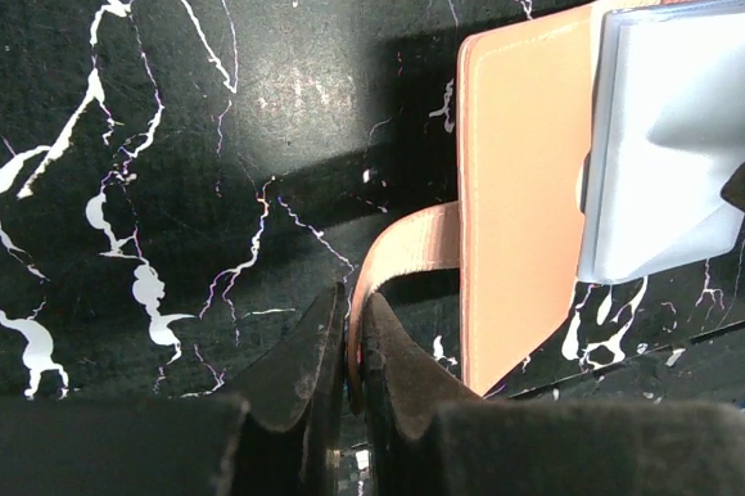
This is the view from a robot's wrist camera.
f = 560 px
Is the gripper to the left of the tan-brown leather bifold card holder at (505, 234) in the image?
yes
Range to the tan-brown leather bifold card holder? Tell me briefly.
Its depth is about 148 millimeters.
